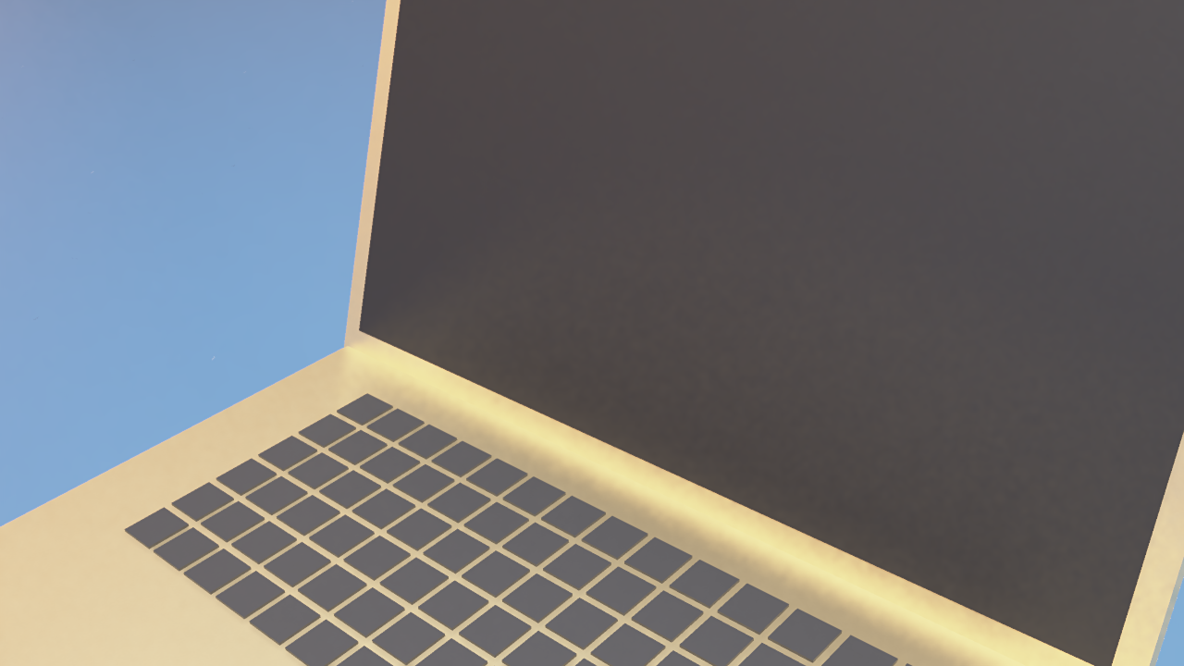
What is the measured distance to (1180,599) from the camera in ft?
1.309

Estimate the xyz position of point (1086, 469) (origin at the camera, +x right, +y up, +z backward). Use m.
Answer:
(0.137, -0.038, -0.346)

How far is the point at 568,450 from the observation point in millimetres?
471

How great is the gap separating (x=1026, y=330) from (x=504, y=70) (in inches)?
8.68

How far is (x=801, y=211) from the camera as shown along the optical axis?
396 mm

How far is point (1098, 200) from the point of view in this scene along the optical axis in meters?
0.337

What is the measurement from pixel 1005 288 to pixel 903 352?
37mm

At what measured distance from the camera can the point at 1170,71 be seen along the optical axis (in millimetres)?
322

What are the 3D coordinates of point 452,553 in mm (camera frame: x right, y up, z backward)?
(-47, -74, -420)

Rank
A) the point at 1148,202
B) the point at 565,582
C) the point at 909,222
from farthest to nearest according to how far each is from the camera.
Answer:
the point at 565,582 → the point at 909,222 → the point at 1148,202

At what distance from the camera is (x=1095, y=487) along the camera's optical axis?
1.130 ft

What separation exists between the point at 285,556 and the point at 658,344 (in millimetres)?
147

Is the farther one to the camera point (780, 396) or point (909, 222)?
point (780, 396)

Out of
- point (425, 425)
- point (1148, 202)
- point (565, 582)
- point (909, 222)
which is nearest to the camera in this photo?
point (1148, 202)

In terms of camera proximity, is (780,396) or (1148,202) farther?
(780,396)

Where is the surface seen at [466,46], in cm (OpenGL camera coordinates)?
(-4.9, 11.1, -48.5)

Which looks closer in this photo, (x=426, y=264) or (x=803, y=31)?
(x=803, y=31)

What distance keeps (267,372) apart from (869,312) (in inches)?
11.39

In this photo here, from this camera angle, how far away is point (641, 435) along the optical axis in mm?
446

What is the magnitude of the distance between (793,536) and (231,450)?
0.219m

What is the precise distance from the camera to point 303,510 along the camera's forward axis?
44.6 centimetres

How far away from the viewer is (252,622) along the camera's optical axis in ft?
1.301

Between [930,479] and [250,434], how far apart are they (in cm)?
26.4
